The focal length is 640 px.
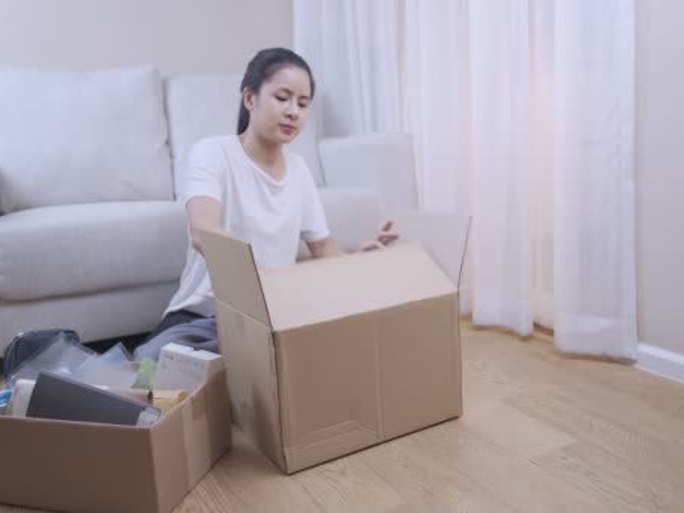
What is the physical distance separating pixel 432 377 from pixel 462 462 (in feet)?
0.50

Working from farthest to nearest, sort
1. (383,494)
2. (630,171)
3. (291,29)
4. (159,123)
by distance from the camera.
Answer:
(291,29) > (159,123) > (630,171) > (383,494)

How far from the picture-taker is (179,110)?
2.14 meters

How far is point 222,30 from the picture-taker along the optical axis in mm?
2440

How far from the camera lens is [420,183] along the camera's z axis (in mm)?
2066

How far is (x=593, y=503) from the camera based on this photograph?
0.91m

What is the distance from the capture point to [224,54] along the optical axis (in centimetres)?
245

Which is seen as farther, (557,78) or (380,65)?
(380,65)

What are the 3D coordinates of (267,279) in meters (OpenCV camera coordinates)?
(-0.11, 0.04, 0.99)

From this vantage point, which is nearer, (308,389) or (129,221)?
(308,389)

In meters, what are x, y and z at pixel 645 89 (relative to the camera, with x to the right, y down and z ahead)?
(0.65, -0.36, 1.38)

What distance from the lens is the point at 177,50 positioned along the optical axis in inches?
93.9

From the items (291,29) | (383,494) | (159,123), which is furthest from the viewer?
(291,29)

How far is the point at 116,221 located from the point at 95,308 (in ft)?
0.76

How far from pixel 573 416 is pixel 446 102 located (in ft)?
3.38

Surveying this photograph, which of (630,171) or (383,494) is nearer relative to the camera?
(383,494)

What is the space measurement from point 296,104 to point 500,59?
67 cm

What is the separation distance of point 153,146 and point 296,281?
123 cm

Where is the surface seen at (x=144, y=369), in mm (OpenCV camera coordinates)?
(-353, 202, 1142)

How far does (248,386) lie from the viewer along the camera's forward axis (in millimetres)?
1080

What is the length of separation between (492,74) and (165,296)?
41.2 inches

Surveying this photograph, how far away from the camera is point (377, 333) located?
1.04 m

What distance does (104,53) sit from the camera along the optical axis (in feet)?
7.50
